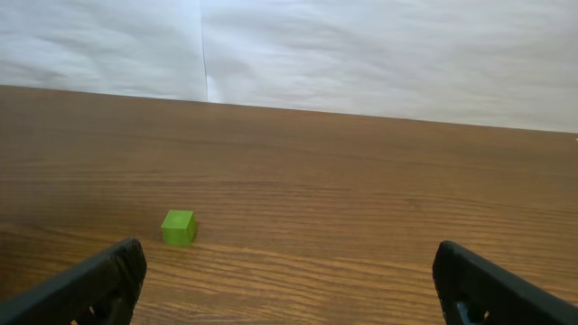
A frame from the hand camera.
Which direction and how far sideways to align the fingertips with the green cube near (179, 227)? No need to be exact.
Left 12 centimetres.
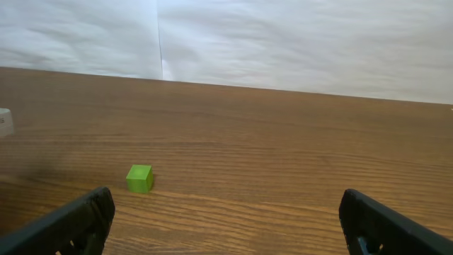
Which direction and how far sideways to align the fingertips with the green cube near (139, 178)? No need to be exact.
Left 12 centimetres.
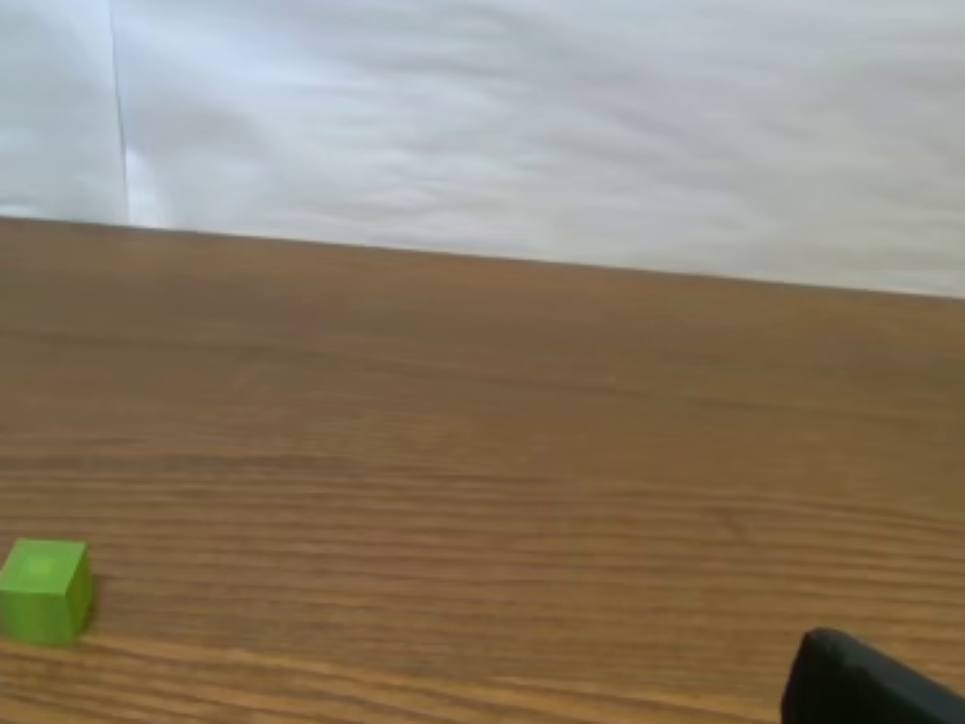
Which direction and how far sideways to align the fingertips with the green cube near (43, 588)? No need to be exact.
Left 12 centimetres.
